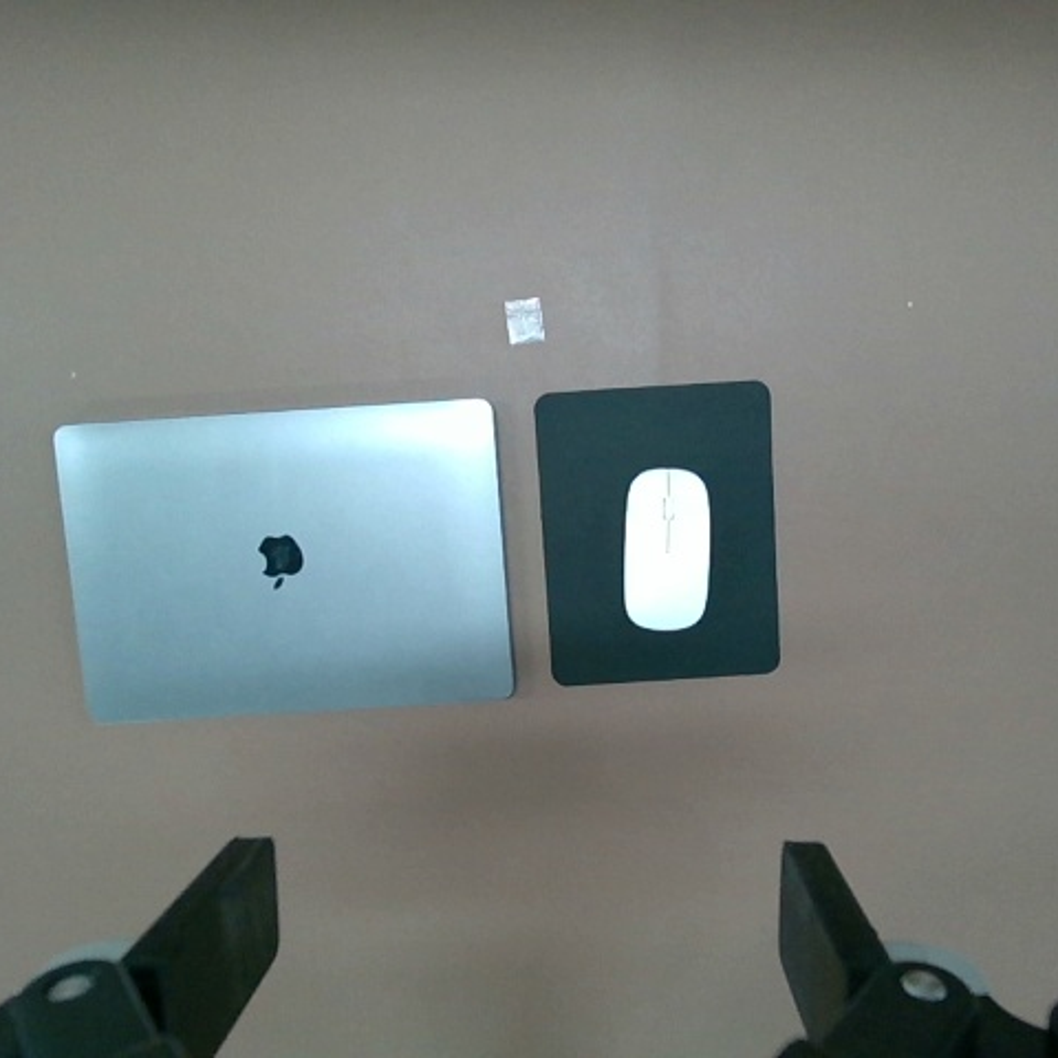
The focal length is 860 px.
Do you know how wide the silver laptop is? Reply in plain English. Around 0.210 m across.
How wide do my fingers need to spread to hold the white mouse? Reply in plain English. The white mouse: about 0.059 m.
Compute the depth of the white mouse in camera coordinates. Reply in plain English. 0.599 m, roughly.
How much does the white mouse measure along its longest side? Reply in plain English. close to 0.114 m
